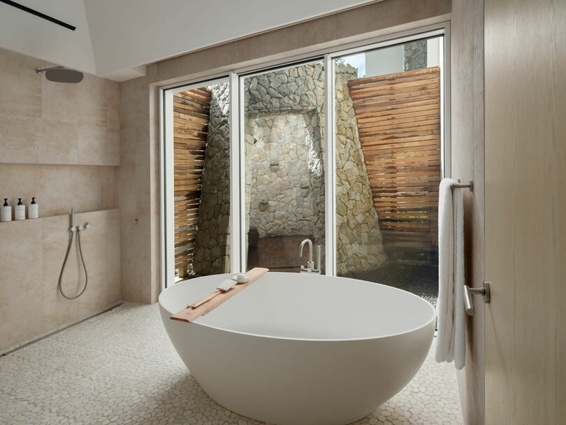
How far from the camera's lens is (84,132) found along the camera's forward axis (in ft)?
12.8

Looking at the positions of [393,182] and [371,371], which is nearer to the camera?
[371,371]

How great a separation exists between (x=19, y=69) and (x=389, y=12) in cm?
321

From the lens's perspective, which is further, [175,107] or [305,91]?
[175,107]

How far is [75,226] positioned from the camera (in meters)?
3.80

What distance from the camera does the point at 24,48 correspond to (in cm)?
326

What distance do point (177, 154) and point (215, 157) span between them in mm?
569

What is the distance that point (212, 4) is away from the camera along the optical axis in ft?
10.2

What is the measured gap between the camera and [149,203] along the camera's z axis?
415 cm

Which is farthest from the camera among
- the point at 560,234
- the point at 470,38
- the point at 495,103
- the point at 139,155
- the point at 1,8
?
the point at 139,155

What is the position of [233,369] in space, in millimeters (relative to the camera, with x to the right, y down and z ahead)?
(-265, 832, 1943)

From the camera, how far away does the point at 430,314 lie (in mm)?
2158

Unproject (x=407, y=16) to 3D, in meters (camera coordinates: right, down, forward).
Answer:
(0.93, -1.48, 2.76)

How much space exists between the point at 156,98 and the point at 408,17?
9.17 feet

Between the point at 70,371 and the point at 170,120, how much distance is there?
272cm

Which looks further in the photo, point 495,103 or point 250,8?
point 250,8

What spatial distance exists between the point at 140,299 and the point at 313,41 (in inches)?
132

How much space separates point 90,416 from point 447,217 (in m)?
2.33

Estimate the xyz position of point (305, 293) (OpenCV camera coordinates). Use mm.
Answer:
(181, 649, 2922)

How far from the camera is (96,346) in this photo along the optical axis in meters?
3.20

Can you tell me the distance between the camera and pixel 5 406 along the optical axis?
233 cm

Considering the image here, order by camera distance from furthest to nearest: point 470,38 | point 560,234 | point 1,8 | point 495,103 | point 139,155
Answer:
point 139,155, point 1,8, point 470,38, point 495,103, point 560,234

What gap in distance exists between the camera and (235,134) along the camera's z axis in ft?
12.2
